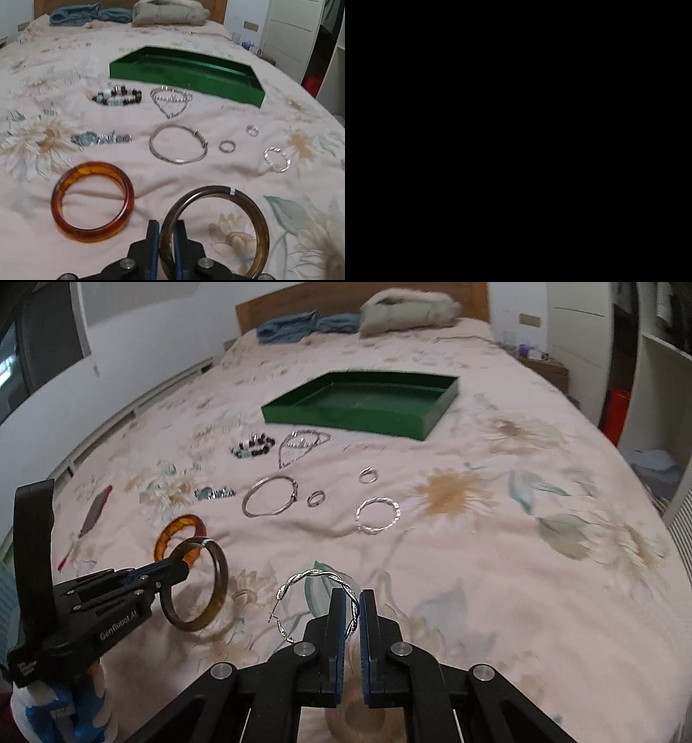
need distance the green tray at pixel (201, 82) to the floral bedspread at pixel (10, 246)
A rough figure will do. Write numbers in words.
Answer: three hundred fifty-six millimetres
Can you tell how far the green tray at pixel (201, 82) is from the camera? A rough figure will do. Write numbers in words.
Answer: three hundred forty millimetres
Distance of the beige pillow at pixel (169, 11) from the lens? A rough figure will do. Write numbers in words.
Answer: one thousand one hundred seventy-nine millimetres
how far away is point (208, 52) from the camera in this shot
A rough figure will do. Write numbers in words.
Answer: six hundred eighty-eight millimetres
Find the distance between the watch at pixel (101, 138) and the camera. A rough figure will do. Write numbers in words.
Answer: two hundred twenty-one millimetres
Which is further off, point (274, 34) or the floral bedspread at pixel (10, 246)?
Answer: point (274, 34)
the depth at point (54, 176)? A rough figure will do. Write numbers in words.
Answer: one hundred sixty-six millimetres
